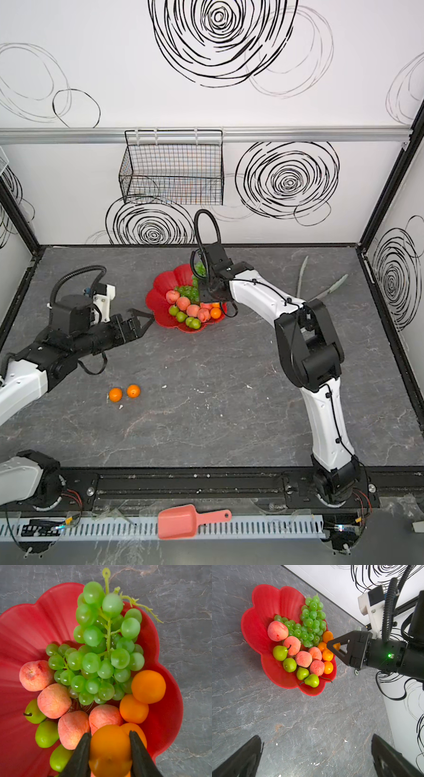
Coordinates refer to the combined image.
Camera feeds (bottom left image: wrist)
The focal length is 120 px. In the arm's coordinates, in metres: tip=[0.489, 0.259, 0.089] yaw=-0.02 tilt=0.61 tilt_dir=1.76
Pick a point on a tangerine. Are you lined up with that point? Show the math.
Tangerine: pixel (109, 745)
Spot straight below the gripper: (110, 738)
Error right in the image ≈ 0.002 m
Error up in the image ≈ 0.003 m
Image right, in the arm's axes = (cos(yaw), sin(yaw)) = (cos(-0.02), sin(-0.02)) = (1.000, -0.020)
Image up, in the arm's axes = (-sin(yaw), cos(yaw)) = (0.020, 1.000)
Move = error right · image right + error up · image up = 0.002 · (1.000, -0.020) + 0.003 · (0.020, 1.000) = (0.002, 0.003) m
Goal = tip + move = (0.489, 0.259) + (0.002, 0.003) = (0.491, 0.262) m
Length of the move = √(0.002² + 0.003²) = 0.004 m
Lined up (within 0.02 m)? 0.004 < 0.02, so yes
